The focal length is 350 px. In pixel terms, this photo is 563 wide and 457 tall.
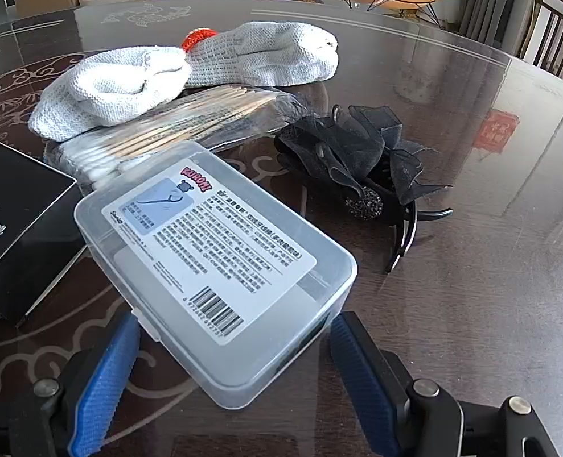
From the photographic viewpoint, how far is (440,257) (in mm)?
154

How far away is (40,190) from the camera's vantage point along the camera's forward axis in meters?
0.109

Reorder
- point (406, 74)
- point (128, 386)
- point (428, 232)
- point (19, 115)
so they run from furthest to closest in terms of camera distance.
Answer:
point (406, 74) → point (19, 115) → point (428, 232) → point (128, 386)

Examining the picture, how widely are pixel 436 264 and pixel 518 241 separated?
6.6 centimetres

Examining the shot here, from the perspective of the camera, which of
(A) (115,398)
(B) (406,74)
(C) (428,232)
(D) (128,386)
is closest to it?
(A) (115,398)

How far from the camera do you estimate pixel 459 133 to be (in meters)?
0.224

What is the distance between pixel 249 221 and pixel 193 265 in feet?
0.072

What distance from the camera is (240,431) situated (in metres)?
0.102

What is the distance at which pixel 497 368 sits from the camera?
121 millimetres

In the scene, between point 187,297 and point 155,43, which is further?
point 155,43

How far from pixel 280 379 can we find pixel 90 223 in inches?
3.24

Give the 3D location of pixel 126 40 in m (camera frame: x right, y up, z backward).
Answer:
(-0.145, 0.185, -0.281)

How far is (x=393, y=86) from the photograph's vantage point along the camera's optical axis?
0.835ft

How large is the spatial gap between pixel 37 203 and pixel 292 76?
0.129 metres

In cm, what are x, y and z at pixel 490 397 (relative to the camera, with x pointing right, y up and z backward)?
(8.9, -6.8, -11.3)

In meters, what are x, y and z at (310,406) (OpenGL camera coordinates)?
(0.012, -0.061, -0.109)

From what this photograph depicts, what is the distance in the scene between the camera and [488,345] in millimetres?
128

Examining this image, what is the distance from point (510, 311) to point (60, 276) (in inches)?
7.97

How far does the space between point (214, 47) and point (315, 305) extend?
147mm

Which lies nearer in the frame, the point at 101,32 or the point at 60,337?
the point at 60,337

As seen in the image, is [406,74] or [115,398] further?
[406,74]

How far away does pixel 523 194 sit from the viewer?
194 mm

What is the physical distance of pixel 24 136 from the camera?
183 millimetres
